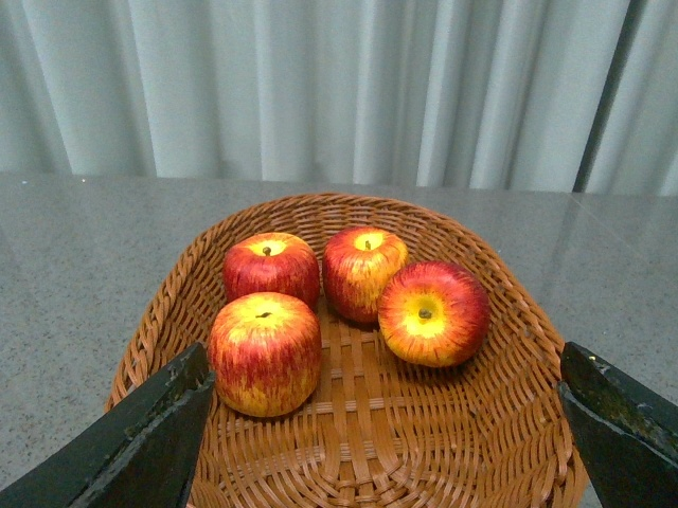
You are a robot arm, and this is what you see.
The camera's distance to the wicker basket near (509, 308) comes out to 28 cm.
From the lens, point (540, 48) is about 59 cm away.
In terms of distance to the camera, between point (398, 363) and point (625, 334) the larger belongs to point (625, 334).
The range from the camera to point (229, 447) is 24 cm.
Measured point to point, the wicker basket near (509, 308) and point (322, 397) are 14 cm apart.
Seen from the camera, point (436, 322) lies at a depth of 26 cm.
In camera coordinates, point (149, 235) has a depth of 49 cm.
